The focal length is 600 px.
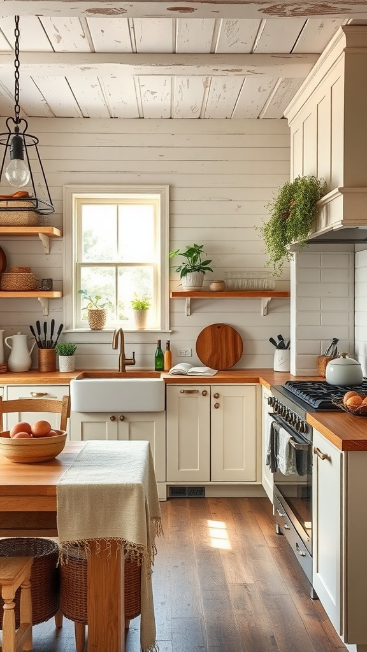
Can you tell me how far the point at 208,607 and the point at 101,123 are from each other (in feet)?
12.1

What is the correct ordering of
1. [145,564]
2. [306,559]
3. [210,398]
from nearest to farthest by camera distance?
[145,564], [306,559], [210,398]

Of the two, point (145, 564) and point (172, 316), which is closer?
point (145, 564)

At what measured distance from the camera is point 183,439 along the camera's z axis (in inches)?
174

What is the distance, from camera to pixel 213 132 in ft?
16.0

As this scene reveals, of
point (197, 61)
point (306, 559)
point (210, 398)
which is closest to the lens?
point (306, 559)

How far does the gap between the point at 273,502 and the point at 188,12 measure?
2.88 metres

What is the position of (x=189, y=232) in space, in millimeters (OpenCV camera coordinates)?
(50, -766, 4906)

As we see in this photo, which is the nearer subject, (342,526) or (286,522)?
(342,526)

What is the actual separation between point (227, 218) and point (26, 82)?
183cm

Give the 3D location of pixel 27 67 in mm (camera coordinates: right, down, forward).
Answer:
(-970, -1601, 3705)

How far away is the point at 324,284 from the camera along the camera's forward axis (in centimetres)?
437

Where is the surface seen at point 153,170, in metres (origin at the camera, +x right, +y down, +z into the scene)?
(-0.25, -1.27, 4.88)

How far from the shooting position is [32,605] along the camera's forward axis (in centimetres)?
239

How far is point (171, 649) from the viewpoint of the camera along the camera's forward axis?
245cm

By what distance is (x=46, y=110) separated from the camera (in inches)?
183

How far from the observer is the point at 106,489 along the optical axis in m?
2.09

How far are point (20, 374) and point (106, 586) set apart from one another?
272cm

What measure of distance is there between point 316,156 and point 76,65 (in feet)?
5.20

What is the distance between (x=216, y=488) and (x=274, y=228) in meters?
2.04

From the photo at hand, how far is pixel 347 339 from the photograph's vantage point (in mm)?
4363

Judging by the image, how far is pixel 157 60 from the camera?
12.0ft

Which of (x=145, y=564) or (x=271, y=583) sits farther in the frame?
(x=271, y=583)
